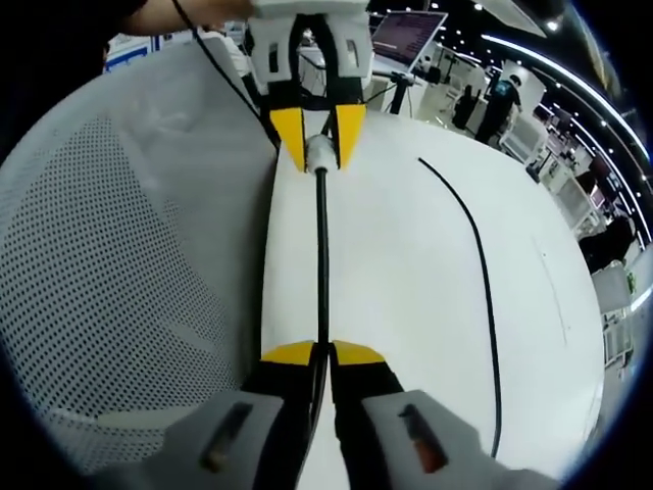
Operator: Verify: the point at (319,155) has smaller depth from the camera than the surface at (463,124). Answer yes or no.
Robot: yes
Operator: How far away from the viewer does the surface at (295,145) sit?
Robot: Roughly 12.8 centimeters from the viewpoint.
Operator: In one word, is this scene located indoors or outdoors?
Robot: Indoors.
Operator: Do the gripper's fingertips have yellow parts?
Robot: Yes, they do.
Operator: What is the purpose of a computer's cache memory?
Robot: Cache memory stores frequently used data so that the processor can access it quickly.
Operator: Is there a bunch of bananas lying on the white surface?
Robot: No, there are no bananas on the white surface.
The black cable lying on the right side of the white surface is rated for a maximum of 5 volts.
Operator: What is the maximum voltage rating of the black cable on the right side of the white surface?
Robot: The cable is rated for a maximum of 5 volts.
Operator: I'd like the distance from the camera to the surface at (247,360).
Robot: I'd estimate 17.3 centimeters.
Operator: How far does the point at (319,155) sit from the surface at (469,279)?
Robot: Best guess: 25.1 centimeters.
